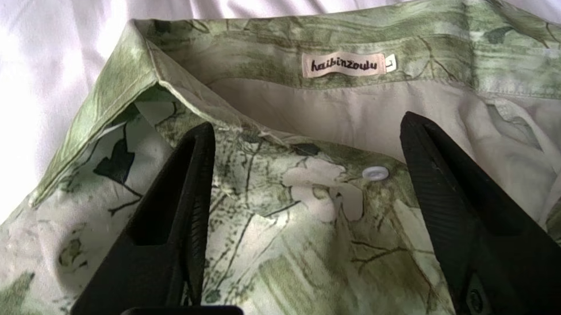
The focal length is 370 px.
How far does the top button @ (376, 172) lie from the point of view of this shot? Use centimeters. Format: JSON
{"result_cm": 18.4}
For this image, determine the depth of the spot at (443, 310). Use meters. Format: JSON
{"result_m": 0.185}
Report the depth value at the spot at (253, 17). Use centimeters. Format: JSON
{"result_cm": 22.1}
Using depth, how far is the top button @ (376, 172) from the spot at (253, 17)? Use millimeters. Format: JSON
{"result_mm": 118}
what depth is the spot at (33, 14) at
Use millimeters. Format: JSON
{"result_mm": 178}
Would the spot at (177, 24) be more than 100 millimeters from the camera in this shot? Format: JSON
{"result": true}
